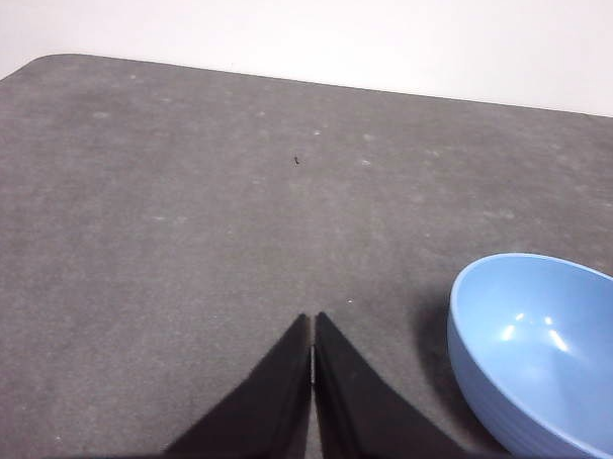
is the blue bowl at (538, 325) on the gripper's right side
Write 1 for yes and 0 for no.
1
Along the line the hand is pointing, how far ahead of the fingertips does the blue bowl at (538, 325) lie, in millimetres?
143 millimetres forward.
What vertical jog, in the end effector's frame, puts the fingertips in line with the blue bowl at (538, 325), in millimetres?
94 millimetres down.
